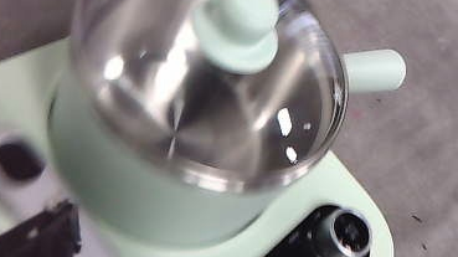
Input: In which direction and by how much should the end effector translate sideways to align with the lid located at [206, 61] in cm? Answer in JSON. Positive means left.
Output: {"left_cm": 4.4}
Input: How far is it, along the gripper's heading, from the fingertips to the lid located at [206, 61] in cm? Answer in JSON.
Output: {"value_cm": 17.4}
